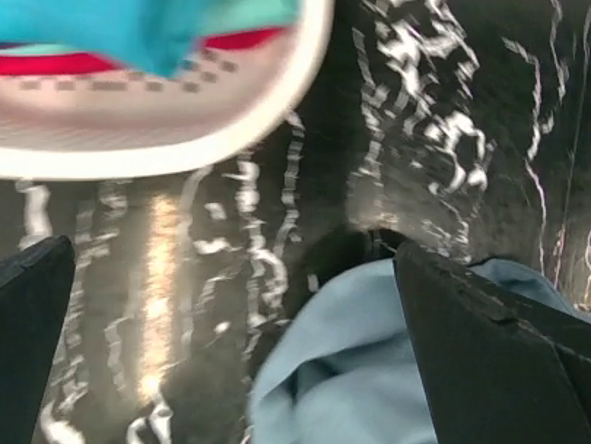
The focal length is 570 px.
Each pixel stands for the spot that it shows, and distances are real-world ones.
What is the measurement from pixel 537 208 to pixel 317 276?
126 mm

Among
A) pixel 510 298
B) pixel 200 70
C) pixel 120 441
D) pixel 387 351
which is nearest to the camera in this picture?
pixel 510 298

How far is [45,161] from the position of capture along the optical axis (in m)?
0.236

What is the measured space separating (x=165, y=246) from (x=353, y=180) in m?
0.115

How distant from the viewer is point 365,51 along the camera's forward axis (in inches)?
12.37

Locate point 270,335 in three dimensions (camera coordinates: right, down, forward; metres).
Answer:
(-0.015, 0.065, 0.335)

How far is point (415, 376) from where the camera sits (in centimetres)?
26.4

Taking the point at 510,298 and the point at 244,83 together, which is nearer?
the point at 510,298

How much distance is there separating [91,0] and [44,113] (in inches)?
5.27

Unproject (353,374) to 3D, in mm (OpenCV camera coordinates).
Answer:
(27, 71, 275)

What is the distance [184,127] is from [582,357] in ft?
0.887

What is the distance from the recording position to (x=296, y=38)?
23.1cm

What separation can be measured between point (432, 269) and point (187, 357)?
23.9cm

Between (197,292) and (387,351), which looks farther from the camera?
(197,292)

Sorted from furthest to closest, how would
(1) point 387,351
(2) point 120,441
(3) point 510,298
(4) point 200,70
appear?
(2) point 120,441 → (4) point 200,70 → (1) point 387,351 → (3) point 510,298

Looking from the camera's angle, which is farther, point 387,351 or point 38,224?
point 38,224

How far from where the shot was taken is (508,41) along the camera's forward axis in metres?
0.312

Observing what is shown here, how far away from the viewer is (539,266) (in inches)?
12.86

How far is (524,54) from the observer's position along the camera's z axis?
0.313m

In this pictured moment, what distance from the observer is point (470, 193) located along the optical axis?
0.323m

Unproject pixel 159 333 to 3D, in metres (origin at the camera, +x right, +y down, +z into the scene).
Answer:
(-0.081, 0.066, 0.336)

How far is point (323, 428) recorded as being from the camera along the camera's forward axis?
28.5cm

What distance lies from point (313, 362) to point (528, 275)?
0.118 meters
